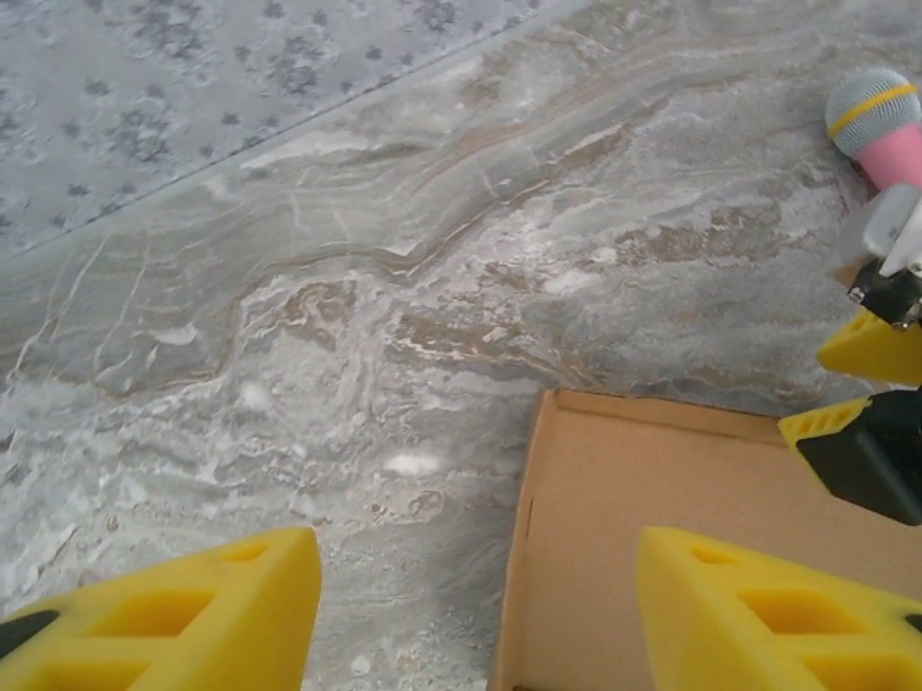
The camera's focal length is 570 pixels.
Q: Measuring the gap starting at the small pink toy microphone at pixel 872,111 and ending at the gripper, which direction would the ruler point, from the camera's view, right or left?
A: left
Q: If a hook dragged the small pink toy microphone at pixel 872,111 horizontally until it lined up with the picture's centre, would it move right or left?
A: left
Q: From the viewpoint of someone looking out from the camera, is the cardboard at pixel 620,467 on their right or left?
A: right
Q: If a hand at the photo's centre reaches for the cardboard at pixel 620,467, does it go right or left?
A: right
